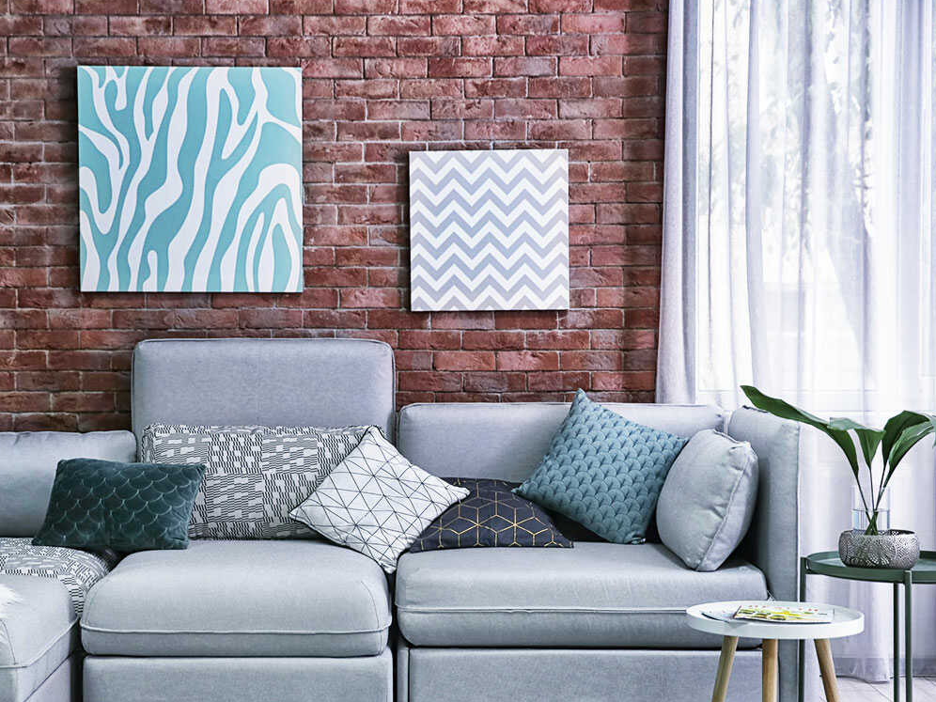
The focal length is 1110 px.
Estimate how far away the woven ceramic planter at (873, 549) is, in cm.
259.6
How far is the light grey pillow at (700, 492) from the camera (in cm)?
291.8
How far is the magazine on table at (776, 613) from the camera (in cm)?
237.1
